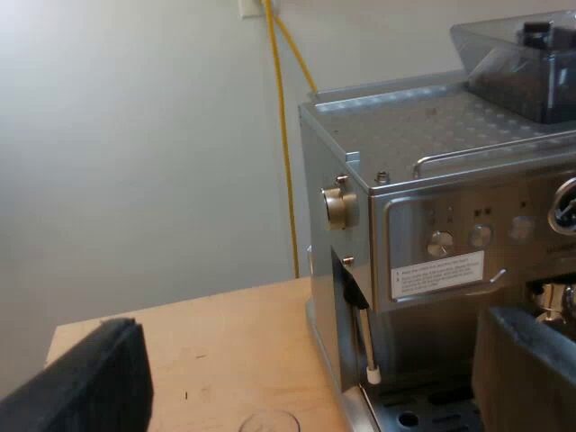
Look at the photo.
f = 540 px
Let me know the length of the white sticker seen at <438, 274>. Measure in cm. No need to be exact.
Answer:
7
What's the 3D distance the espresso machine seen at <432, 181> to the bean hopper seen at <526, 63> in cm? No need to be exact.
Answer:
15
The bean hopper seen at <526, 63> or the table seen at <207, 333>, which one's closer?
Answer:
bean hopper
